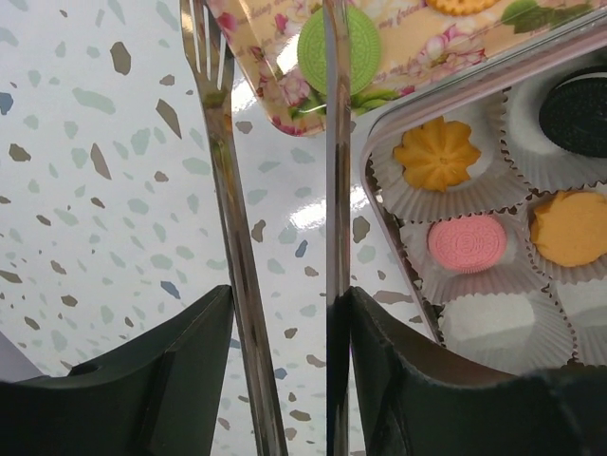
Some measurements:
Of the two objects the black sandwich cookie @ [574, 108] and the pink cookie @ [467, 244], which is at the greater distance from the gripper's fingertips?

the black sandwich cookie

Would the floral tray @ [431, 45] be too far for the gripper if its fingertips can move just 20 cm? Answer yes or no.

no

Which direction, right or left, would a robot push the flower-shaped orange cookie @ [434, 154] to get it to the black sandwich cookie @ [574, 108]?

right

